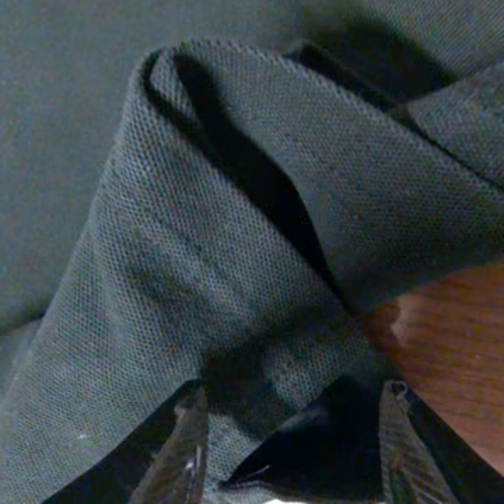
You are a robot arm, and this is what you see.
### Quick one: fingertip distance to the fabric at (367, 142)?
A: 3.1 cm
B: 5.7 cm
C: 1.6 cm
B

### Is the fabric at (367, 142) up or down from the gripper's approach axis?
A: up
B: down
A

